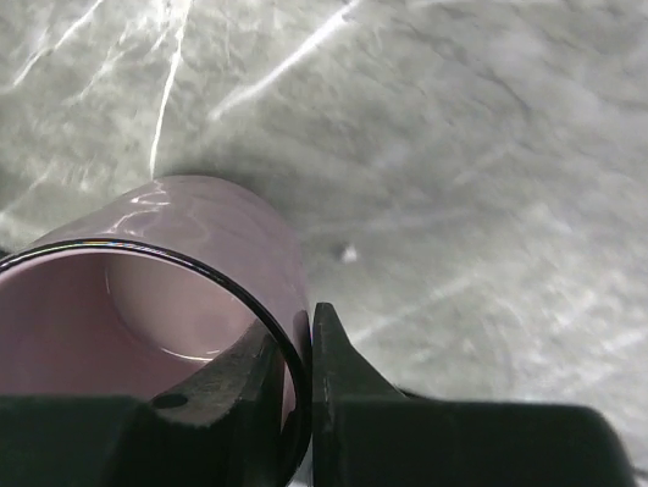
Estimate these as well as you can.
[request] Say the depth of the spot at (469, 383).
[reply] 27.4 centimetres
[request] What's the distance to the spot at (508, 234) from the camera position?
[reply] 20.5 centimetres
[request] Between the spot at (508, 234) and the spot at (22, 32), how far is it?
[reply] 19.5 centimetres
